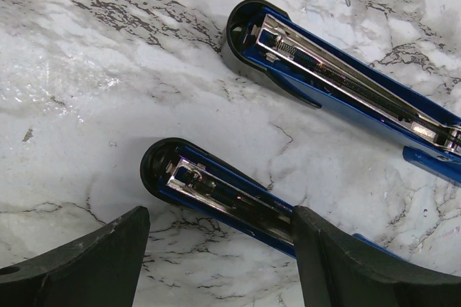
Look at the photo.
Quick sanity check: is the blue stapler at <269, 47> closer than 5 centimeters to the end effector tips?
No.
